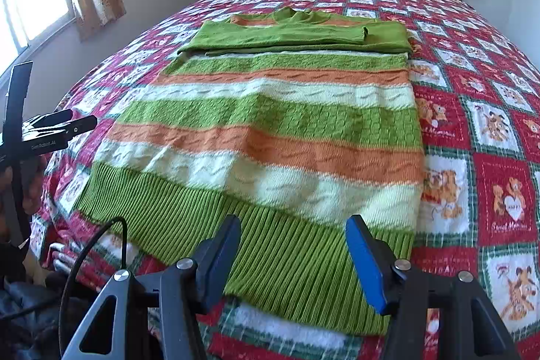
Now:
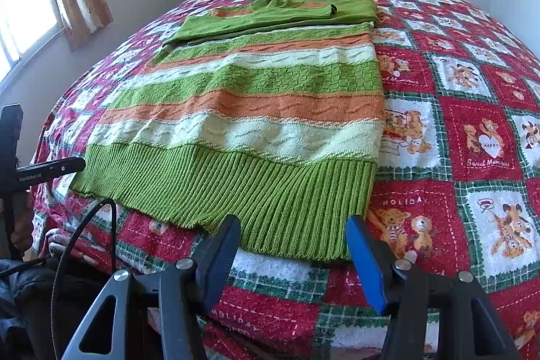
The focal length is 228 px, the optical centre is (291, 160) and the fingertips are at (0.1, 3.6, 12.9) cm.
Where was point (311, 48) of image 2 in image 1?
[347, 83]
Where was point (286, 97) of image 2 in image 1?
[323, 145]
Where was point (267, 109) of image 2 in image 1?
[302, 158]
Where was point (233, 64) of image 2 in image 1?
[261, 94]
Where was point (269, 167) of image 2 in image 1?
[304, 229]
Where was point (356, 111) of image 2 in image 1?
[397, 171]
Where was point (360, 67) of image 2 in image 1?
[400, 115]
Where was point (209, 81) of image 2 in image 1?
[233, 110]
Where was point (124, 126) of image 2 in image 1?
[135, 149]
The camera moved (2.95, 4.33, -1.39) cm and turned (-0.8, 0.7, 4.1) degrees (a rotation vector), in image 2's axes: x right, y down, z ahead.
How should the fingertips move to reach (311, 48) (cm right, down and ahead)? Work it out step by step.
Match in image 1: (347, 83)
Lens distortion: small
Without the rotation = (347, 83) rotated by (0.8, -0.7, -4.1) degrees = (339, 76)
Shift in x = 339 − 311 = 28 px
Pixels from centre = 339 − 291 = 48 px
Depth = (focal length × move right − pixels from centre × move ahead) ÷ shift = (228 × 2.95 − 48 × (-1.39)) ÷ 28 = (672.6 − (-66.72)) ÷ 28 = 739.32 ÷ 28 = 26.4 cm
Right of the camera ≈ 2.5 cm
Down from the camera ≈ -14.2 cm
From the fingertips = (right, down, depth) − fingertips = (2.5, -14.2, 26.4) − (0.1, 3.6, 12.9) = (2.4, -17.8, 13.5) cm
If I closed now, would that point be between the fingertips? no
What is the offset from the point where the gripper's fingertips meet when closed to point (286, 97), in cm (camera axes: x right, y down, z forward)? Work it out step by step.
Match in image 1: (323, 145)
Lens distortion: small
Without the rotation = (323, 145) rotated by (0.8, -0.7, -4.1) degrees = (319, 140)
Shift in y = 140 − 97 = 43 px
Pixels from centre = 140 − 160 = -20 px
Depth = (focal length × move down − pixels from centre × move ahead) ÷ shift = (228 × 4.33 − (-20) × (-1.39)) ÷ 43 = (987.24 − 27.8) ÷ 43 = 959.44 ÷ 43 = 22.3 cm
Right of the camera ≈ -0.6 cm
Down from the camera ≈ -6.4 cm
From the fingertips = (right, down, depth) − fingertips = (-0.6, -6.4, 22.3) − (0.1, 3.6, 12.9) = (-0.7, -10.0, 9.4) cm
If I closed now, would that point be between the fingertips? no
